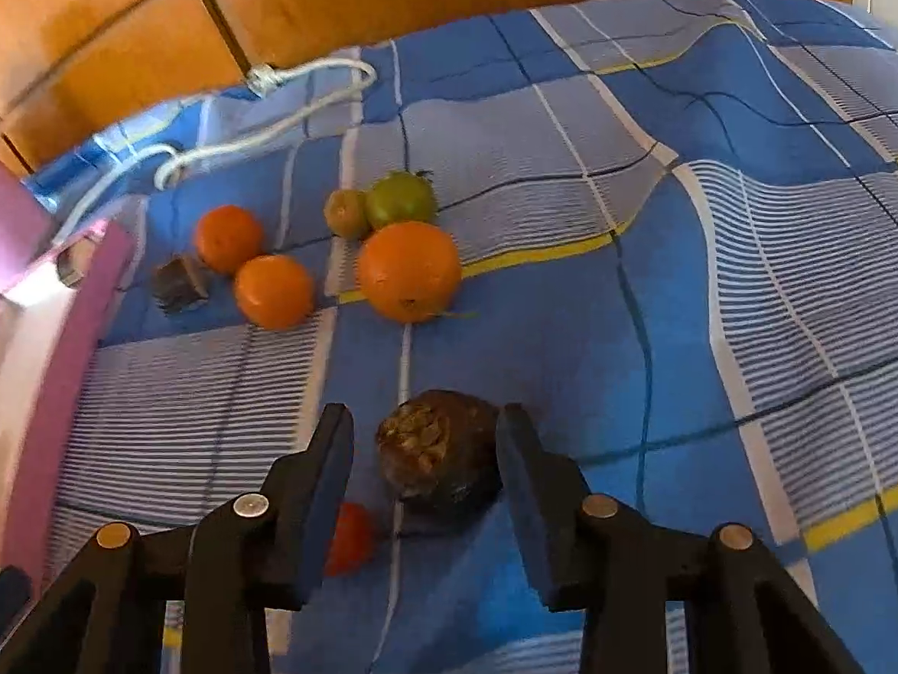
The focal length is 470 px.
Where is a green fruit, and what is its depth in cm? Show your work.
Pixel: (401, 196)
Opposite edges: (366, 203), (434, 192)
Size in pixels = √((434 - 366)² + (203 - 192)²) = 69 px
Actual size ≈ 3.2 cm
Depth = focal length · actual size / size in pixels = 470 · 3.2 / 69 = 21.8 cm
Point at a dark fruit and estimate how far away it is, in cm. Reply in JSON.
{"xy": [435, 444], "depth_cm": 12.9}
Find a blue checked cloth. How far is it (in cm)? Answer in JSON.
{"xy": [749, 241], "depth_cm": 16.0}
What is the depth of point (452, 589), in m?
0.12
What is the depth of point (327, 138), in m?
0.31
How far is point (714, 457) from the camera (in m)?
0.12
